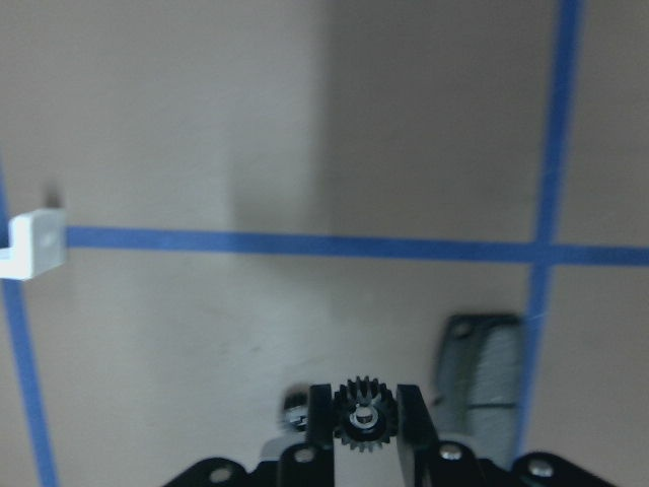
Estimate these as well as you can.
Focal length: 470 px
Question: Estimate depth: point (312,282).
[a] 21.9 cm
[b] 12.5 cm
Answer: a

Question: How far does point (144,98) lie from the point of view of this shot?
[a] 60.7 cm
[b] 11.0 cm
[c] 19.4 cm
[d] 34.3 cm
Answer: c

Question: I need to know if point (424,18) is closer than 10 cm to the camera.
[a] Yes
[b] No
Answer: b

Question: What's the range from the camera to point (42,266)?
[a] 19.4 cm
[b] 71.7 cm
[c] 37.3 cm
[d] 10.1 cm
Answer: a

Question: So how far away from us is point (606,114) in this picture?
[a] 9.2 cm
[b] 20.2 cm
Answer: b

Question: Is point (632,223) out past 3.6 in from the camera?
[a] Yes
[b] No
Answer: a

